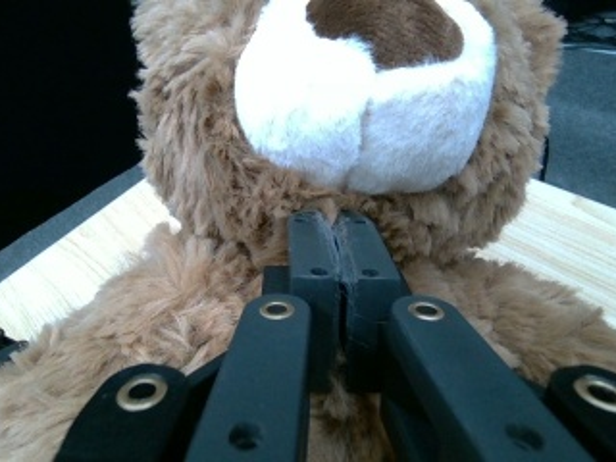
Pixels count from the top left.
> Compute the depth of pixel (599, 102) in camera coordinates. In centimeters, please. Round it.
139 cm
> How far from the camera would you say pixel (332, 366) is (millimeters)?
83 mm
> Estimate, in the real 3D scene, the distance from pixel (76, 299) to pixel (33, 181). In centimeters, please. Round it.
97 cm
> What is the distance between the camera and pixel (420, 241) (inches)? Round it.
5 in
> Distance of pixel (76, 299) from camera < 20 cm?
nope
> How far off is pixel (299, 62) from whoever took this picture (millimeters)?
89 mm
